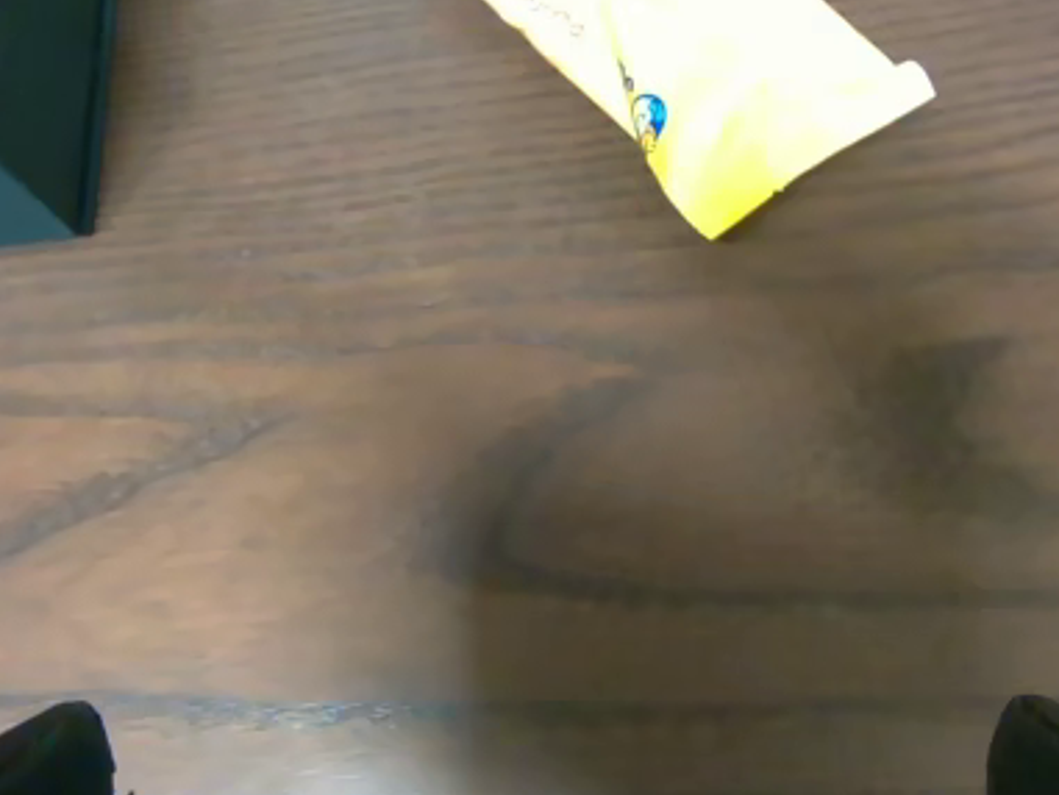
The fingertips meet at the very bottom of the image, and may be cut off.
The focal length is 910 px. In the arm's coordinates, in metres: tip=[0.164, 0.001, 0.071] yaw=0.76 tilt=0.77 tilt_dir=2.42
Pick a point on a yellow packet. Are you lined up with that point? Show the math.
Yellow packet: pixel (726, 68)
Spot straight below the gripper: (574, 765)
Gap right in the image ≈ 0.034 m
Gap up in the image ≈ 0.136 m
Image right, in the arm's axes = (cos(yaw), sin(yaw)) = (cos(0.76), sin(0.76)) = (0.725, 0.689)
Image up, in the arm's axes = (-sin(yaw), cos(yaw)) = (-0.689, 0.725)
Move = gap right × image right + gap up × image up = 0.034 × (0.725, 0.689) + 0.136 × (-0.689, 0.725) = (-0.069, 0.122) m
New position = tip + move = (0.164, 0.001) + (-0.069, 0.122) = (0.095, 0.123) m
Length of the move = √((-0.069)² + 0.122²) = 0.140 m
Lined up (within 0.02 m)? 0.140 ≥ 0.02, so no
